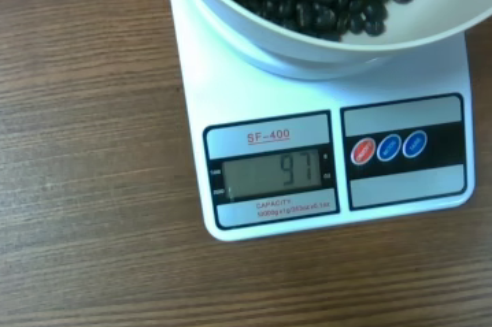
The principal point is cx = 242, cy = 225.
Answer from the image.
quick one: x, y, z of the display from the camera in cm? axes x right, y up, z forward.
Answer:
(1.8, 2.7, 23.8)
